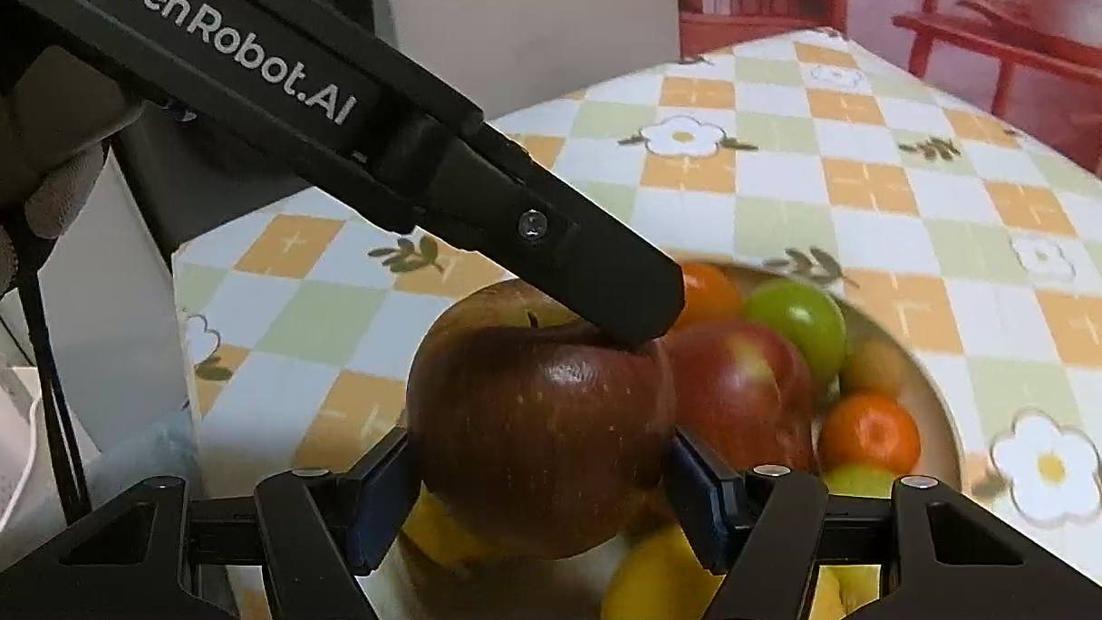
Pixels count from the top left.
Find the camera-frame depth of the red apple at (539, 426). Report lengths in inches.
approximately 4.5 inches
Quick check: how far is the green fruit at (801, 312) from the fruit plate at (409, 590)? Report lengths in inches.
approximately 6.6 inches
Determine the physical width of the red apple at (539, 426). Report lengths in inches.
approximately 2.1 inches
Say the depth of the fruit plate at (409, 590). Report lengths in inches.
approximately 8.2 inches
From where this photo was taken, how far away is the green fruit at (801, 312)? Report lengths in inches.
approximately 9.0 inches
